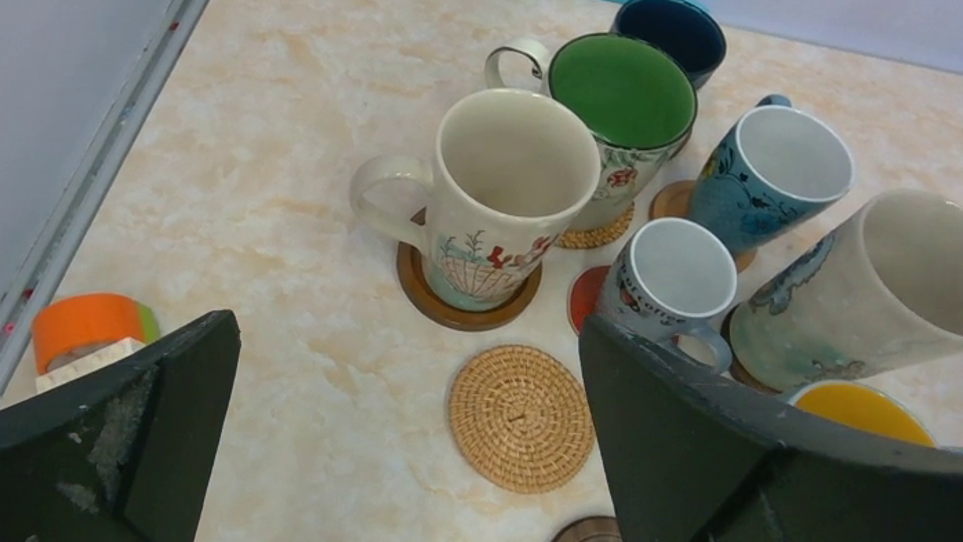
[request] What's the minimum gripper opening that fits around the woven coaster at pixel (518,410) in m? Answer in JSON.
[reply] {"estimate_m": 0.100}
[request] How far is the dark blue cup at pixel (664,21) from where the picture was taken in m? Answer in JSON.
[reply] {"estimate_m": 0.488}
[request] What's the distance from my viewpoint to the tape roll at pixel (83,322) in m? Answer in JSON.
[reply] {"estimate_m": 0.354}
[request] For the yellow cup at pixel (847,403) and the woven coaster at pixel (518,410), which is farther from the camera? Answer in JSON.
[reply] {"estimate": "woven coaster"}
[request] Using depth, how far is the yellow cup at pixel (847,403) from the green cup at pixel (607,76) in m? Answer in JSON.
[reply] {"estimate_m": 0.253}
